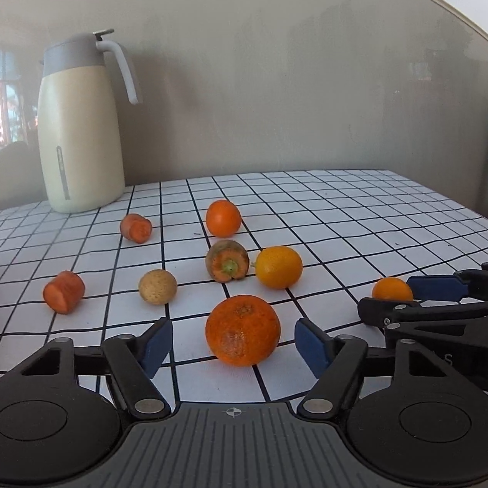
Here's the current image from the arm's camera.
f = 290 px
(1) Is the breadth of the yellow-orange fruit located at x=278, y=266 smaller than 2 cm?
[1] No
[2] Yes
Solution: 1
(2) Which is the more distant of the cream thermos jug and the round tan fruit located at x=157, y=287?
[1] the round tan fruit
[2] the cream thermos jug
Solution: 2
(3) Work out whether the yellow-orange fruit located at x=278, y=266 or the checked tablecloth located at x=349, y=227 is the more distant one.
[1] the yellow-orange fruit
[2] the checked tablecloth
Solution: 2
